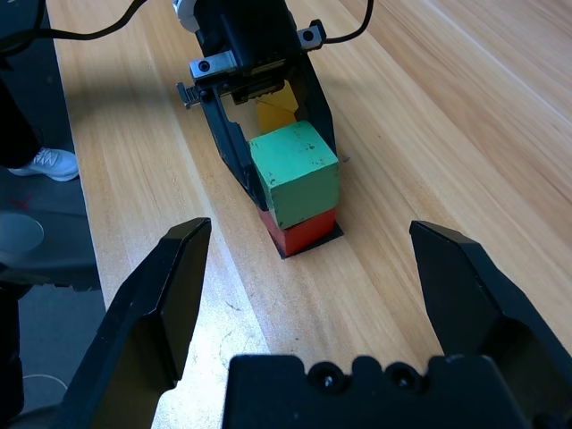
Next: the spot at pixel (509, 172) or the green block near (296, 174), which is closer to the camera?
the green block near (296, 174)
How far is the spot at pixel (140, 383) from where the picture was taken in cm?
approximately 7.8 cm
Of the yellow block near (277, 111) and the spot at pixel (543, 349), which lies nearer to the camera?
the spot at pixel (543, 349)
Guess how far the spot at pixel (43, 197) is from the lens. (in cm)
approximately 123.4 cm
